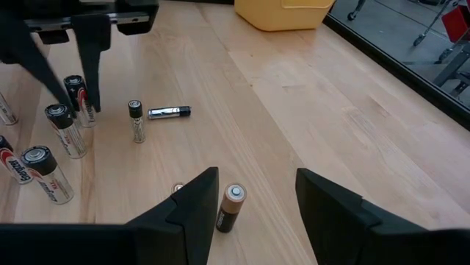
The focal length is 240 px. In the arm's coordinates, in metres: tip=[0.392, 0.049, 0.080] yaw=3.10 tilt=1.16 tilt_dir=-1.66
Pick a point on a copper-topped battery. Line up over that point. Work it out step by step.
Copper-topped battery: at (229, 207)
Going straight down, the gripper lands at: (235, 249)
Error right in the image ≈ -0.008 m
Error up in the image ≈ 0.012 m
Image right, in the arm's axes = (cos(yaw), sin(yaw)) = (cos(3.10), sin(3.10)) = (-0.999, 0.042)
Image up, in the arm's axes = (-sin(yaw), cos(yaw)) = (-0.042, -0.999)
Move = error right × image right + error up × image up = -0.008 × (-0.999, 0.042) + 0.012 × (-0.042, -0.999) = (0.007, -0.012) m
Target = tip + move = (0.392, 0.049) + (0.007, -0.012) = (0.399, 0.037) m
Distance to move = √(0.007² + (-0.012)²) = 0.014 m
Lined up before moving (within 0.02 m)? 0.014 < 0.02, so yes
